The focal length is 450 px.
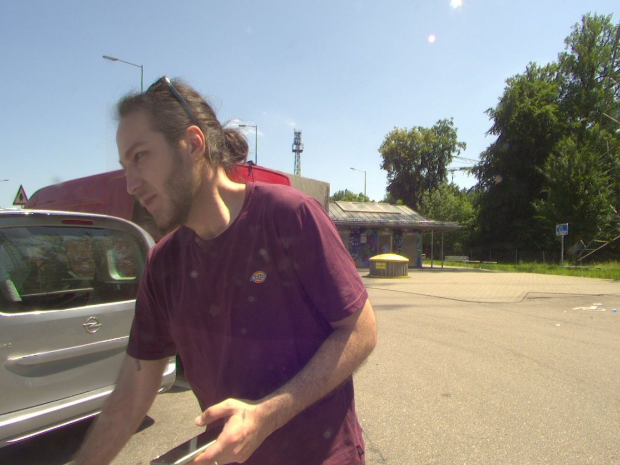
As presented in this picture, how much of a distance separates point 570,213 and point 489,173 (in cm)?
2334

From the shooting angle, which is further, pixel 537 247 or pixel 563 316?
pixel 537 247

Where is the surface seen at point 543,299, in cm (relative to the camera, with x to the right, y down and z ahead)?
(707, 197, 1320)

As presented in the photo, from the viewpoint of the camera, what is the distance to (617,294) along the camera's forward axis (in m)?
14.2

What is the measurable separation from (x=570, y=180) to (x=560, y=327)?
26053 millimetres

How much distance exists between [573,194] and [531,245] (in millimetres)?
18327

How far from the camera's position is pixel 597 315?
9.93 meters

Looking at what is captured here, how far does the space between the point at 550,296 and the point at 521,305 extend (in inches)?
126

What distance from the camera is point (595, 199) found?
97.8 ft

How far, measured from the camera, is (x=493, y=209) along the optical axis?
52.1 m

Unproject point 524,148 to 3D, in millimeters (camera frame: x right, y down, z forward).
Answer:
(25100, -9431, 51442)

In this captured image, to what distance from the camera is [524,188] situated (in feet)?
156

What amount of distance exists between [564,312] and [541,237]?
41315mm

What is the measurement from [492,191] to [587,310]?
4200 cm

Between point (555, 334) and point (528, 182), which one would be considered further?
point (528, 182)

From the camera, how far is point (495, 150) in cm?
5166

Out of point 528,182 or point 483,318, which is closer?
point 483,318

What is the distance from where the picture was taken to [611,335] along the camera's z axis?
7509 mm

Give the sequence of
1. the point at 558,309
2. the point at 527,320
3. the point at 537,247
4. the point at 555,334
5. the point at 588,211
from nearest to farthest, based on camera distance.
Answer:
the point at 555,334, the point at 527,320, the point at 558,309, the point at 588,211, the point at 537,247

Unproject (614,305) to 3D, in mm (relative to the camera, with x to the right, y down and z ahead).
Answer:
(8349, 1920, 11797)

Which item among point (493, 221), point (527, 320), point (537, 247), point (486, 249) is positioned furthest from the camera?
point (486, 249)

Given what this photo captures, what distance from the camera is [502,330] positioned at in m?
8.10

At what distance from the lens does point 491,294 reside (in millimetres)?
14688
